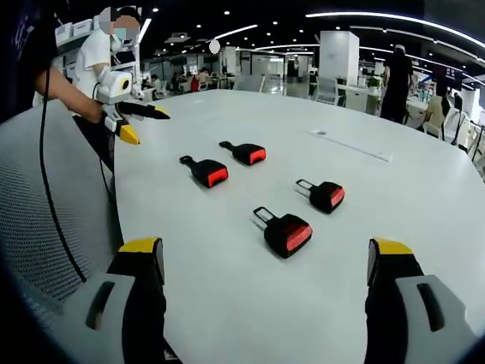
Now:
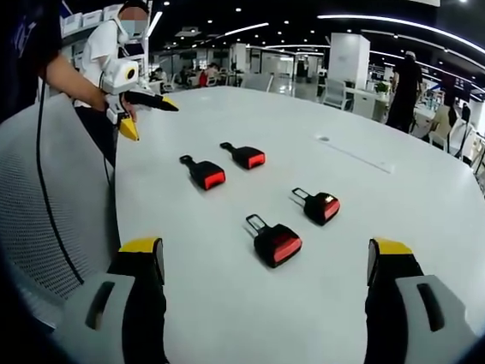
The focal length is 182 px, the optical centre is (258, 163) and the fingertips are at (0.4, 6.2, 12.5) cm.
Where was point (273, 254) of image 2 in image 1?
[285, 243]
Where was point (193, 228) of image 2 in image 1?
[198, 224]
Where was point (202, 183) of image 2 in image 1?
[205, 181]
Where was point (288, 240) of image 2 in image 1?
[298, 228]
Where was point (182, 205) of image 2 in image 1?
[185, 203]
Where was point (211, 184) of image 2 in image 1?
[214, 181]
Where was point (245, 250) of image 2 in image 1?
[255, 242]
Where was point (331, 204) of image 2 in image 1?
[336, 192]
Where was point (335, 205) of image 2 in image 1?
[340, 192]
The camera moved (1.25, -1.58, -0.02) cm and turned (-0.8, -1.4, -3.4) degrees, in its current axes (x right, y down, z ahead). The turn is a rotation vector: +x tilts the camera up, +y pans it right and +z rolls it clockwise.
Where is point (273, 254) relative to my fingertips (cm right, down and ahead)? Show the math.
In image 1: (285, 243)
Lens distortion: small
Corrected for the turn = (285, 243) rotated by (0.8, 1.4, 3.4) degrees = (285, 242)
Disparity in x = 285 - 273 = 12 px
Pixels from centre = 285 - 258 = 27 px
Depth = (focal length · move right - pixels from centre · move ahead) / disparity = (182 · 1.25 - 27 · (-0.02)) / 12 = (227.5 - (-0.54)) / 12 = 228.04 / 12 = 19.0 cm
Right of the camera ≈ 1.7 cm
Down from the camera ≈ 10.4 cm
Offset = (right, down, depth) - fingertips = (1.7, 10.4, 19.0) - (0.4, 6.2, 12.5) = (1.3, 4.2, 6.5) cm
Between the fingers? no
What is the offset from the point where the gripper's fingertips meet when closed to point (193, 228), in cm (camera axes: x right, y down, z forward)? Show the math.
In image 1: (198, 224)
Lens distortion: too large to triangulate
Depth by eye ≈ 25.4 cm
Right of the camera ≈ -10.0 cm
Down from the camera ≈ 9.9 cm
Offset = (right, down, depth) - fingertips = (-10.0, 9.9, 25.4) - (0.4, 6.2, 12.5) = (-10.4, 3.7, 12.9) cm
Between the fingers? no
